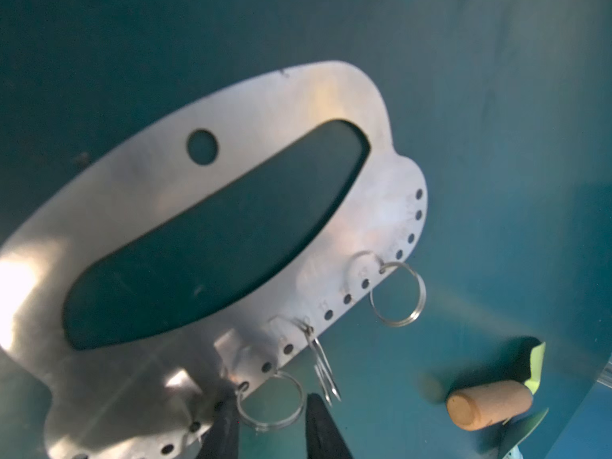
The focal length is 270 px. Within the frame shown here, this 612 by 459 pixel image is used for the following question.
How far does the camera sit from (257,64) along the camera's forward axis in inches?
2.81

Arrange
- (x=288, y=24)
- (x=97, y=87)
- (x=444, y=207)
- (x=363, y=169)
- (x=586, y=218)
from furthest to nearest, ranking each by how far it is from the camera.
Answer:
1. (x=586, y=218)
2. (x=444, y=207)
3. (x=363, y=169)
4. (x=288, y=24)
5. (x=97, y=87)

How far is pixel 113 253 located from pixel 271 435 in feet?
0.298

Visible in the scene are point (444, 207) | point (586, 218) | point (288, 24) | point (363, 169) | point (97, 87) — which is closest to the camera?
point (97, 87)

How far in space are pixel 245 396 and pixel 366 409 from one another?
0.080 metres

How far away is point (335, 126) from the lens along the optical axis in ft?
0.293

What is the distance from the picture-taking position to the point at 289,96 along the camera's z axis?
77 millimetres

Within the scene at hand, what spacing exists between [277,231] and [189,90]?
0.042 meters

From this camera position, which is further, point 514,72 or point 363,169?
point 514,72

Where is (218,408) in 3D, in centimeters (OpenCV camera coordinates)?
(-3.0, 5.6, 8.3)

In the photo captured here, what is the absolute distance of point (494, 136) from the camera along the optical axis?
0.143 m

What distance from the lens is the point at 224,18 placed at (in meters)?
0.065

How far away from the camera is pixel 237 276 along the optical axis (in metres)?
0.080

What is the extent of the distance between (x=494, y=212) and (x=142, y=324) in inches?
6.96

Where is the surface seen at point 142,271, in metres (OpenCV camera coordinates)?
(-0.042, 0.010, 0.064)

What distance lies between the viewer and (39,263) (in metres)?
0.051

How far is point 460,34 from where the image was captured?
11.3 cm

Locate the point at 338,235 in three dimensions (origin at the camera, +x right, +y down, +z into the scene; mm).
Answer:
(11, 3, 98)

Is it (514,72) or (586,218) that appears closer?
(514,72)

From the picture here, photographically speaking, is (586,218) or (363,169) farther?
(586,218)

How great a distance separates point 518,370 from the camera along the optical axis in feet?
0.861

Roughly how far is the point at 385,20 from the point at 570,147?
0.173 m

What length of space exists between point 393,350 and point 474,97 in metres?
0.112
